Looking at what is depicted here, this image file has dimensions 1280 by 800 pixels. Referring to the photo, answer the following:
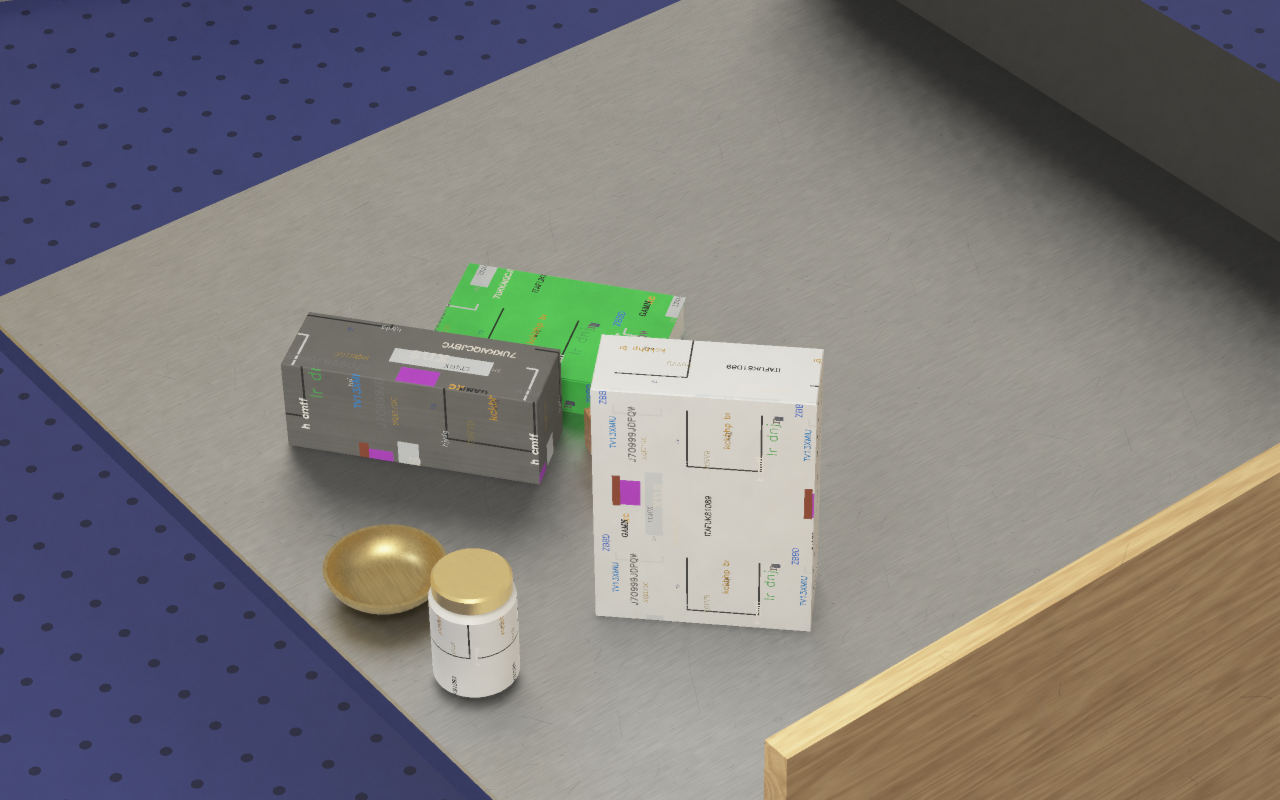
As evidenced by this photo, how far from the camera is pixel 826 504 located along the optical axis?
2554 mm

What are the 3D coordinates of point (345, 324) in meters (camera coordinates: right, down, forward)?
(-0.227, -0.058, 2.600)

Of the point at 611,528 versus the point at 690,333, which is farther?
the point at 690,333

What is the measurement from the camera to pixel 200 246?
2.82 m

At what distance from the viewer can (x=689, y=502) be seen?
2380mm

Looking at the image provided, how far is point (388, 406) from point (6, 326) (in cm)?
37.1

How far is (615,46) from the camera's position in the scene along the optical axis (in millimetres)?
3046

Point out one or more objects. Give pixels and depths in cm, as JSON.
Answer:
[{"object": "jar", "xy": [474, 623], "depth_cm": 234.3}]

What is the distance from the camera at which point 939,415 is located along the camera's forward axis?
103.72 inches

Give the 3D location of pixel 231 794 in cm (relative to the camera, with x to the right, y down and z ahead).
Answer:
(-38.9, 37.6, 321.8)

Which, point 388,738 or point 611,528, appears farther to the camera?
point 388,738

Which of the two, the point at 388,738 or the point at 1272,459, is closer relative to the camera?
the point at 1272,459

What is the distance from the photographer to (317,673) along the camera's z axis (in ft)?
10.98

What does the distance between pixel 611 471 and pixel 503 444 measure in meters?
0.21

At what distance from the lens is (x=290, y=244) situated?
9.245ft

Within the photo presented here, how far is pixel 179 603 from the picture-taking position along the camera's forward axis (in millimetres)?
3427

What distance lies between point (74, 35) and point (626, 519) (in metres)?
2.06

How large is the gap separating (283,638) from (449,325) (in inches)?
31.34
